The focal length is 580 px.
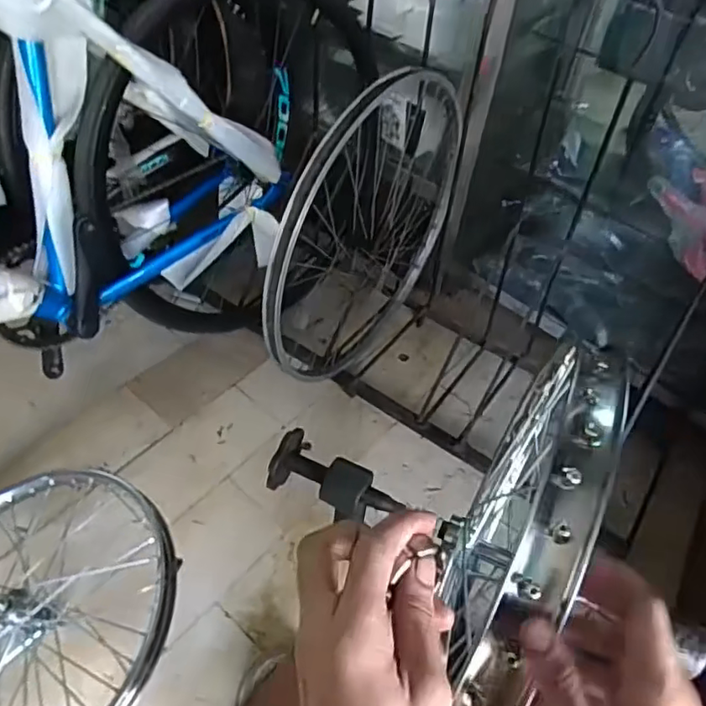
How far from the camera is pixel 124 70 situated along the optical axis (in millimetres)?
786

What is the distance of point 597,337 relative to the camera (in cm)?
117.5

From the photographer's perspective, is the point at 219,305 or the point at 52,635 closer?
the point at 52,635

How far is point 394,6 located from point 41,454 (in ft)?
3.549

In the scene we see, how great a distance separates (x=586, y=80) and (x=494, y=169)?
0.362 meters

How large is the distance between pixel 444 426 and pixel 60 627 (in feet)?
2.372

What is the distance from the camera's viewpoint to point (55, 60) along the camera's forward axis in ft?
2.404

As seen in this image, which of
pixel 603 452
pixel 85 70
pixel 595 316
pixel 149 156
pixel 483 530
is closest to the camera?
pixel 603 452

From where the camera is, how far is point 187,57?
3.461ft

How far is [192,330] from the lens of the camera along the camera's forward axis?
45.33 inches

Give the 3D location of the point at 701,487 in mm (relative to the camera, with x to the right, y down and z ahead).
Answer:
(630, 242, 1049)

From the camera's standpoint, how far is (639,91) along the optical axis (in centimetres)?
146.1

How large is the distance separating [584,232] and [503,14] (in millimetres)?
509

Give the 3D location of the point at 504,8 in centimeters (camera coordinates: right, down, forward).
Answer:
(24.6, -56.1, 92.7)

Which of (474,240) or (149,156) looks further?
(474,240)

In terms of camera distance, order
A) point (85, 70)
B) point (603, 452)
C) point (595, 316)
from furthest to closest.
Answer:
point (595, 316)
point (85, 70)
point (603, 452)

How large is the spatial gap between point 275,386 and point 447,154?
1.910 ft

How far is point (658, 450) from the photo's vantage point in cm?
107.0

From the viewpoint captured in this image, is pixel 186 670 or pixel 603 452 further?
pixel 186 670

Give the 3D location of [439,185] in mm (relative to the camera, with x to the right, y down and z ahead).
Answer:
(179, -347, 1193)

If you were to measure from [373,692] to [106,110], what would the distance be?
2.660 ft

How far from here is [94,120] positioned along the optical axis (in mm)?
792

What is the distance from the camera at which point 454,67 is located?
110.5cm
